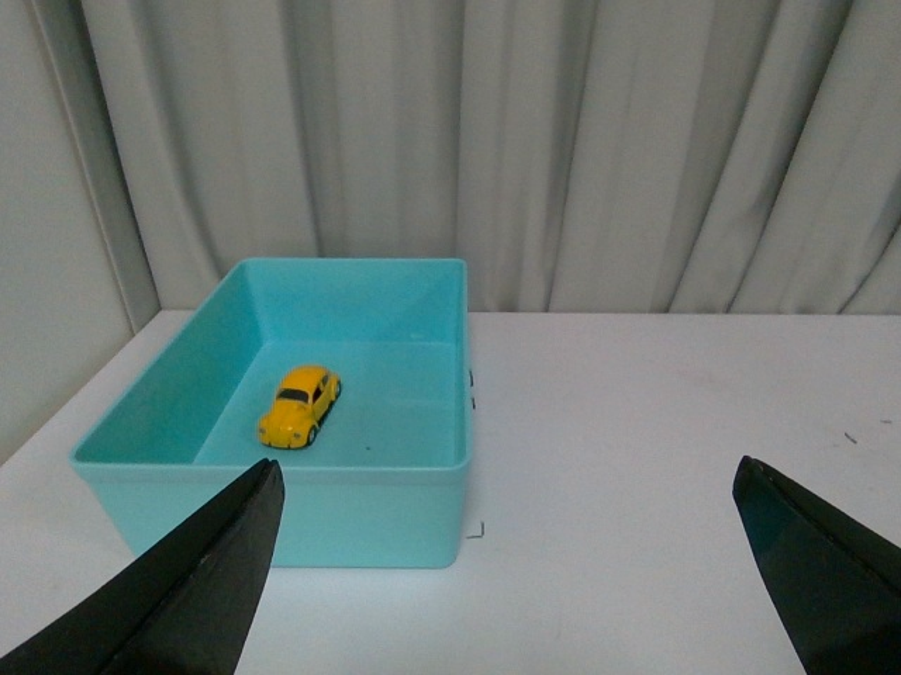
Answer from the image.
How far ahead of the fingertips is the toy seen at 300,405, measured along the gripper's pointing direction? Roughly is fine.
approximately 31 cm
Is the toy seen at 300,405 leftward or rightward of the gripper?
left
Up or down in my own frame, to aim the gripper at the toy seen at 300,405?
down
